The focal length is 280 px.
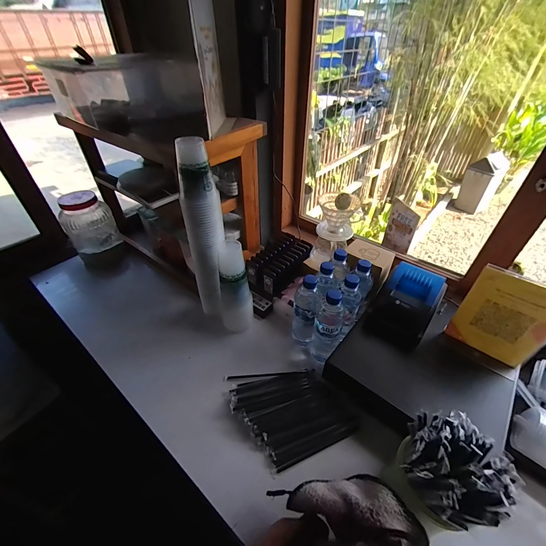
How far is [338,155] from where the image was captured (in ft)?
7.929

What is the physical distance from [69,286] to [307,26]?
1011mm

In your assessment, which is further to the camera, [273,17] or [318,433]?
[273,17]

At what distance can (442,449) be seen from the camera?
38.2 cm

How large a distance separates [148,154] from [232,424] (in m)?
0.790

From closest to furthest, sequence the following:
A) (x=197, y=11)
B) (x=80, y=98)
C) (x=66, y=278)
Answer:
1. (x=197, y=11)
2. (x=80, y=98)
3. (x=66, y=278)

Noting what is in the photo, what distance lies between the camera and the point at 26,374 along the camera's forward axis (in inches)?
34.56

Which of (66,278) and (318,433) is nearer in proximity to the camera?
(318,433)

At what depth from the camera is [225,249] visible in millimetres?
630

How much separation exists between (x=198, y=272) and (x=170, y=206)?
32.2 cm

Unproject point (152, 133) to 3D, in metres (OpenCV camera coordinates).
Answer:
(-0.353, -0.407, 0.808)

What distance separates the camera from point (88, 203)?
0.865 m

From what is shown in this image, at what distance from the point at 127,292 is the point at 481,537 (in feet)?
3.608

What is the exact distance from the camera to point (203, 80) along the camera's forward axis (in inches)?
22.26

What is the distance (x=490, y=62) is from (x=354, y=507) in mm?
2709

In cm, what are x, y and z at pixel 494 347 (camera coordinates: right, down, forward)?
(48.5, 16.4, 60.6)

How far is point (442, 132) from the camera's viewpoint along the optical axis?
2338 mm

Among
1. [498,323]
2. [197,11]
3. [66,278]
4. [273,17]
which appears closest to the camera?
[197,11]

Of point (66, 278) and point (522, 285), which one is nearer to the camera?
point (522, 285)

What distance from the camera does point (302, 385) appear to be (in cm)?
64.6

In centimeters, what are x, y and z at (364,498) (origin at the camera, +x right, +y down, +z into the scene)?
(11.2, 27.5, 33.7)

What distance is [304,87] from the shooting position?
0.804 m

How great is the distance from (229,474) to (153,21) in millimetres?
1241
